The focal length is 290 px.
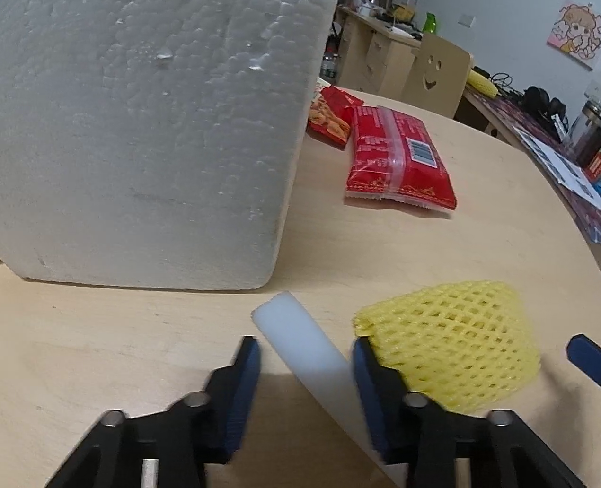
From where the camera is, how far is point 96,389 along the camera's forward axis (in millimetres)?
95

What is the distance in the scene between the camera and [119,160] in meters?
0.071

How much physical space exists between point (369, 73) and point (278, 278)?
1682 mm

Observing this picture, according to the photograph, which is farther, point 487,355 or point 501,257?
point 501,257

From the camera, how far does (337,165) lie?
221 millimetres

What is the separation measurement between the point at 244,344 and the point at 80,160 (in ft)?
0.294

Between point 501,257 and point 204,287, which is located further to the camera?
point 501,257

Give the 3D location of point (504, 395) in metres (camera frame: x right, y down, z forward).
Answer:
(0.110, 0.079, 0.112)

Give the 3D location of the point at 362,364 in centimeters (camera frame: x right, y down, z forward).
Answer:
(2.3, 4.3, 9.7)

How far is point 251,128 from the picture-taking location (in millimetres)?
71

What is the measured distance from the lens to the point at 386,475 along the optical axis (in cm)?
9.4

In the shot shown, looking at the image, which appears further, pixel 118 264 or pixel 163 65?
pixel 118 264

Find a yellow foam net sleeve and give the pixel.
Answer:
(449, 346)

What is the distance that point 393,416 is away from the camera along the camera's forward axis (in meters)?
0.069

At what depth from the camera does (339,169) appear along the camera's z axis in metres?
0.219

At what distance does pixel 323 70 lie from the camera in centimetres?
223.4

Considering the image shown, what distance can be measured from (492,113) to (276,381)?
72.1cm

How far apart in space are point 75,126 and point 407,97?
3.544ft

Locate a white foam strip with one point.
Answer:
(303, 346)

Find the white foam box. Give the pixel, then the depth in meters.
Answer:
(128, 105), 0.059 meters
